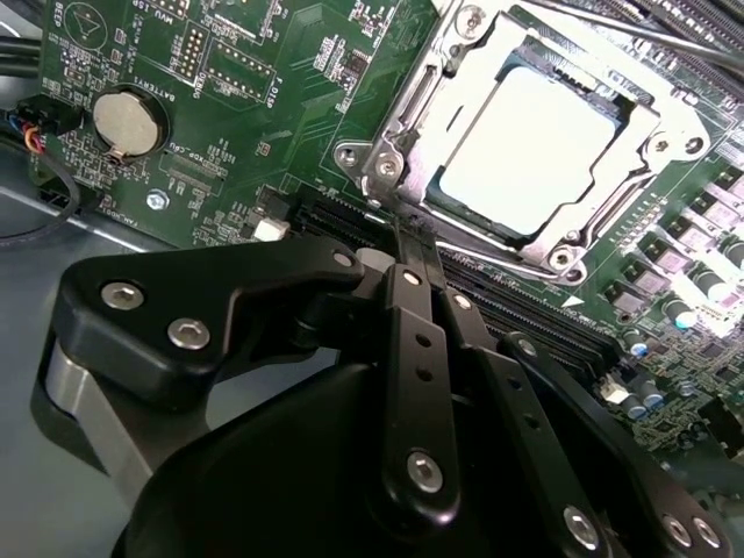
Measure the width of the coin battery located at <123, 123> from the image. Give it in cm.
Roughly 2.3 centimeters
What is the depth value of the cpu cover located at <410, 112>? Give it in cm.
Roughly 13.7 centimeters
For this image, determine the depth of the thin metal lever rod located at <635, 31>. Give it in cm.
Roughly 12.6 centimeters
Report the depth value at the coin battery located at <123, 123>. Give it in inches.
Roughly 5.6 inches
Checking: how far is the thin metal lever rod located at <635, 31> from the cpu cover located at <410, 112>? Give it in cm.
Roughly 6.5 centimeters
